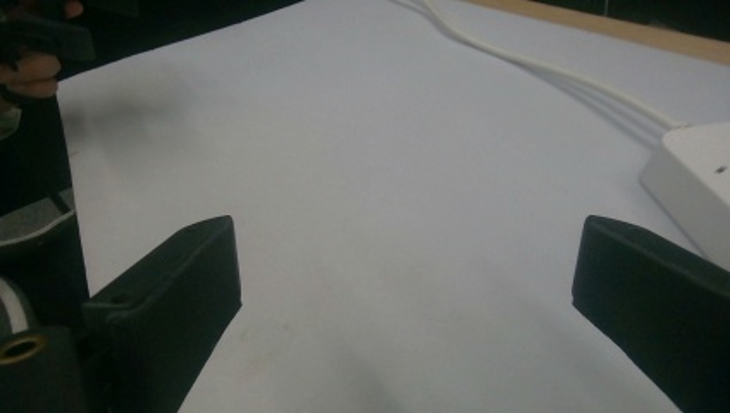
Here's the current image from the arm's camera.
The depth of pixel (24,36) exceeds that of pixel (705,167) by 7 centimetres.
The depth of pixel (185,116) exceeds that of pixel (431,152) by 9 centimetres.
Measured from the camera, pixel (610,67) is 33 centimetres away.
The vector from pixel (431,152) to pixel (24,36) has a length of 30 centimetres.
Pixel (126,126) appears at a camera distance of 37 centimetres.
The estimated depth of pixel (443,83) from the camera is 35 centimetres.
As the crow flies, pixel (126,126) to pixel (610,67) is 46 centimetres.
